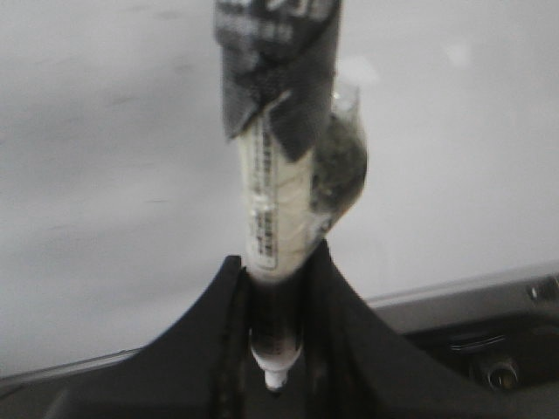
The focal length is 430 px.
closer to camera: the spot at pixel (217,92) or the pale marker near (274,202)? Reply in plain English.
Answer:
The nearer to the camera, of the spot at pixel (217,92) and the pale marker near (274,202), is the pale marker near (274,202).
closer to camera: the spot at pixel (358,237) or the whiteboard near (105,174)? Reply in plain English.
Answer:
The nearer to the camera, of the spot at pixel (358,237) and the whiteboard near (105,174), is the whiteboard near (105,174).
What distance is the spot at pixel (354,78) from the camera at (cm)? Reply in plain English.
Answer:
Seen from the camera, the spot at pixel (354,78) lies at a depth of 16.2 cm.
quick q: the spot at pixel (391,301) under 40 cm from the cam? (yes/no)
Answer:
Yes
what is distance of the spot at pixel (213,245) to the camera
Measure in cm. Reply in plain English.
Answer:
The spot at pixel (213,245) sits 23.4 cm from the camera.
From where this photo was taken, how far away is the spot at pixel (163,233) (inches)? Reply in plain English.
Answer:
The spot at pixel (163,233) is at a depth of 8.6 in.
